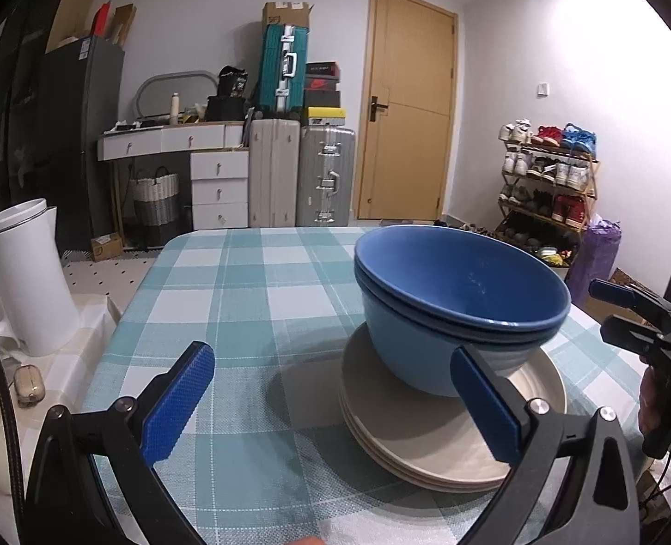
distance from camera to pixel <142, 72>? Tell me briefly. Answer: From where the picture was taken, pixel <142, 72> is about 4.9 ft away.
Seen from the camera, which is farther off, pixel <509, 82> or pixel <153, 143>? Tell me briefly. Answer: Out of pixel <509, 82> and pixel <153, 143>, the one further from the camera is pixel <509, 82>.
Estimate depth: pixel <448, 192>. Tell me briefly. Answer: Seen from the camera, pixel <448, 192> lies at a depth of 10.0 ft.
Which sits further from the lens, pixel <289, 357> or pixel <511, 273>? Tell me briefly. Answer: For pixel <511, 273> versus pixel <289, 357>, the deeper object is pixel <289, 357>.
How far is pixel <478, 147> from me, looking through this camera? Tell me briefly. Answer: In this image, the depth of pixel <478, 147> is roughly 8.3 ft.
